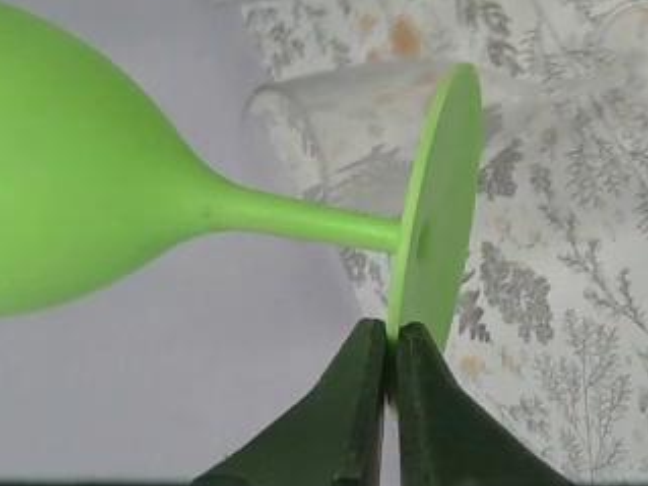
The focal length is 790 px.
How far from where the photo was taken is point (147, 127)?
0.572 feet

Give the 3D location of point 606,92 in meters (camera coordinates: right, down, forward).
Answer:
(0.146, -0.078, 0.396)

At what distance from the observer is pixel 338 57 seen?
58.5cm

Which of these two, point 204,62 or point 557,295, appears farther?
point 204,62

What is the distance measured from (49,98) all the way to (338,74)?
0.12 m

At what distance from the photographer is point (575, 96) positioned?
0.41 metres

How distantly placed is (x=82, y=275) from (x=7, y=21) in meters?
0.06

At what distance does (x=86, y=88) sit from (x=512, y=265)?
1.196 feet

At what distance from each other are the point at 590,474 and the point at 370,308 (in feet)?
0.75

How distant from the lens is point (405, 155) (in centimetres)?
26.3

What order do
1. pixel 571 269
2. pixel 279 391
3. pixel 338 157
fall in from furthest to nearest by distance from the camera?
pixel 279 391 > pixel 571 269 > pixel 338 157

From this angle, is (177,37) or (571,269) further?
(177,37)

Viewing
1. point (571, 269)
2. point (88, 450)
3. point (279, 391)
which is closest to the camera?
point (571, 269)

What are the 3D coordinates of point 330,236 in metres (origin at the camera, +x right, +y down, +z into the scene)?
(0.002, -0.001, 0.170)

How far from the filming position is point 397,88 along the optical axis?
26.8cm

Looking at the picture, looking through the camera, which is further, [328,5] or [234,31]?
[234,31]

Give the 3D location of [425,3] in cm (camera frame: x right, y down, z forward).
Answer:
(6.4, -15.1, 49.2)

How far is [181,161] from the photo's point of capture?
174 mm

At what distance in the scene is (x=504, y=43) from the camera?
1.460 ft

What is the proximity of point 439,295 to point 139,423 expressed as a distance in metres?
0.45

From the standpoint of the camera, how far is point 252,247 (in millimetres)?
658

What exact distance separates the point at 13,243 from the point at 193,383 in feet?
1.47

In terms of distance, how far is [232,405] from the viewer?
0.61 meters
